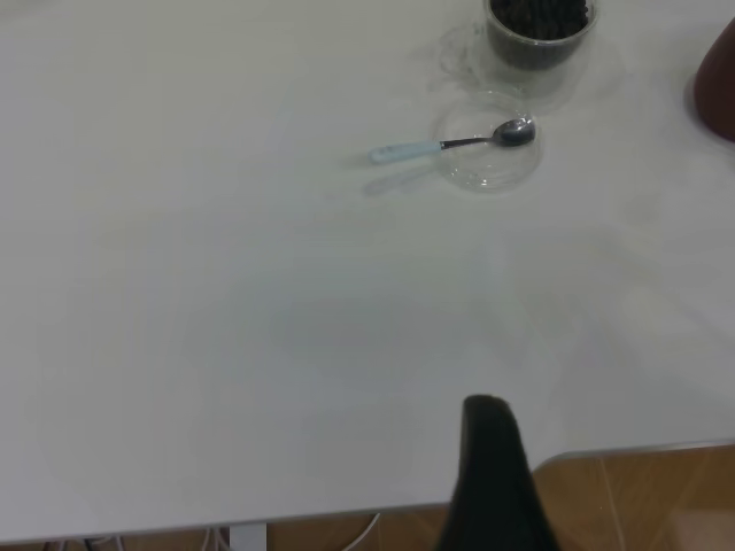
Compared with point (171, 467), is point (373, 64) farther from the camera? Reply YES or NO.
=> YES
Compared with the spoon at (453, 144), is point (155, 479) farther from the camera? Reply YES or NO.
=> NO
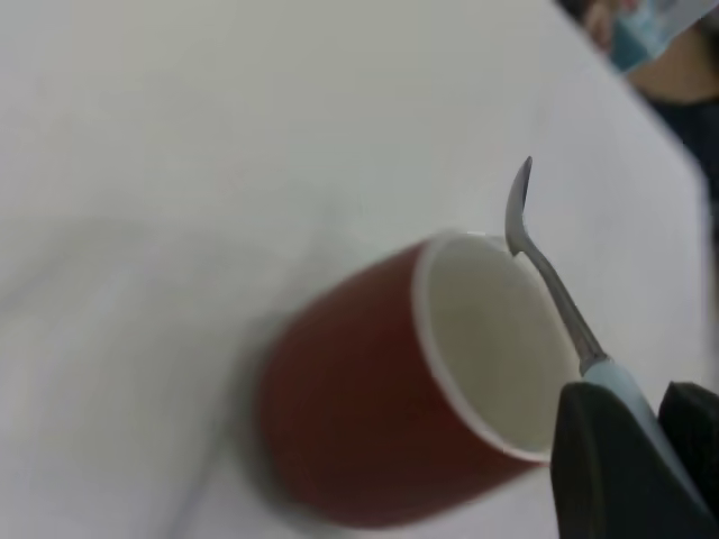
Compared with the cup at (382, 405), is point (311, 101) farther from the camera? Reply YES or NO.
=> YES
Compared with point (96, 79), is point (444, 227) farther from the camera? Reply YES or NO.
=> YES
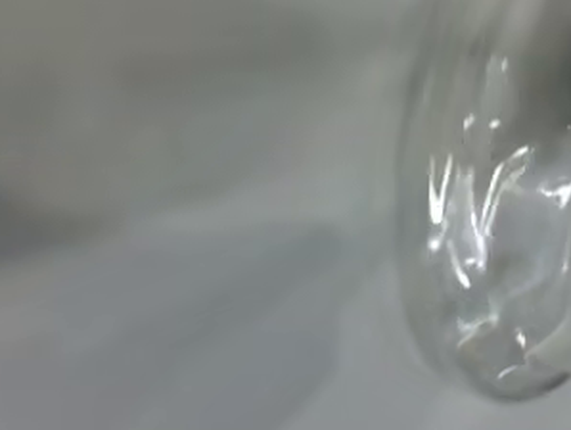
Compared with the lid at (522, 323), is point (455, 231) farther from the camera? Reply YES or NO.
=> NO
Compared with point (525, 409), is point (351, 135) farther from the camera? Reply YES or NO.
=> NO
